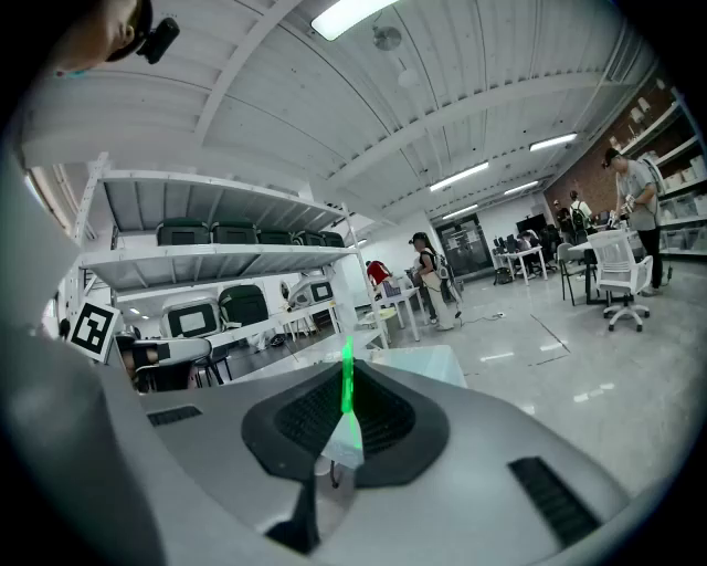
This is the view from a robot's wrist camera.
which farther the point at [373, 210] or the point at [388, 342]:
point at [373, 210]
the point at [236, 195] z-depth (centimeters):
89.5
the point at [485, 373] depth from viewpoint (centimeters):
115.6
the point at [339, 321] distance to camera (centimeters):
195.5
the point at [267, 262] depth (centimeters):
114.9
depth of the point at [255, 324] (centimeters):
73.5
